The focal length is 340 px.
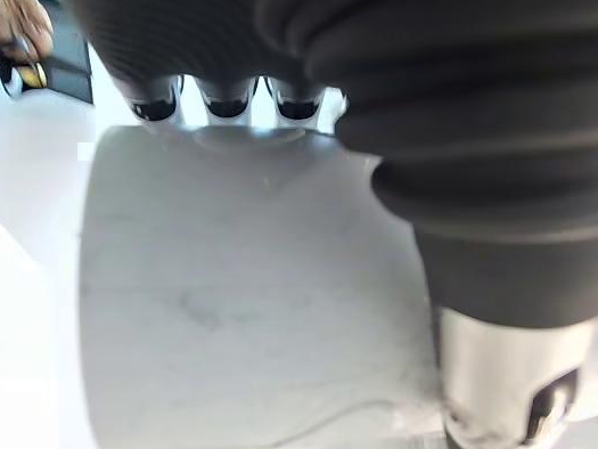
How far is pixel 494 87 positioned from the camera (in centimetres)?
4.5

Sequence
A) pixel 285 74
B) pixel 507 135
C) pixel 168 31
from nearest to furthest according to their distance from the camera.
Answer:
pixel 507 135 < pixel 168 31 < pixel 285 74

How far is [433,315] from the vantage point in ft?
0.260

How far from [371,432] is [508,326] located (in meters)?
0.044

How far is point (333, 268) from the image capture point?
0.085 m

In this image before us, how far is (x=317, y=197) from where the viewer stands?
0.292 feet

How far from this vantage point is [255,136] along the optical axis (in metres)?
0.098

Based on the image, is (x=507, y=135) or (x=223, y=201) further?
(x=223, y=201)

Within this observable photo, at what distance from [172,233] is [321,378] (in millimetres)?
50

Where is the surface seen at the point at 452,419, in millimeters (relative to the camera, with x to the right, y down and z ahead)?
(37, 48, 85)

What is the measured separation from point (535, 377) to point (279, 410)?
54 millimetres

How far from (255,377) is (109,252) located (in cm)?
4.6

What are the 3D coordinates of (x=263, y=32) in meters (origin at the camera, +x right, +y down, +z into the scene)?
(-0.006, -0.034, 0.061)

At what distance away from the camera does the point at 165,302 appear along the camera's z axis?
7.9cm

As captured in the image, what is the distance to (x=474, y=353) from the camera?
7.1 centimetres

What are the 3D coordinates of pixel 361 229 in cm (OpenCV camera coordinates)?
(1.6, 0.1, 8.9)

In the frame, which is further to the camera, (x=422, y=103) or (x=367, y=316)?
(x=367, y=316)

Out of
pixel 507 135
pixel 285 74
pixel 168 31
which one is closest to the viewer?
pixel 507 135

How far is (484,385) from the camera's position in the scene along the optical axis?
2.88 inches

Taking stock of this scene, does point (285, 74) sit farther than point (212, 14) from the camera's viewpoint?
Yes

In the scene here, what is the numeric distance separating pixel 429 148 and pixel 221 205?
5.3 cm

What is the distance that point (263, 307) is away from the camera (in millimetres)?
82

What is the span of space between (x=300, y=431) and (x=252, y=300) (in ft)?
0.115
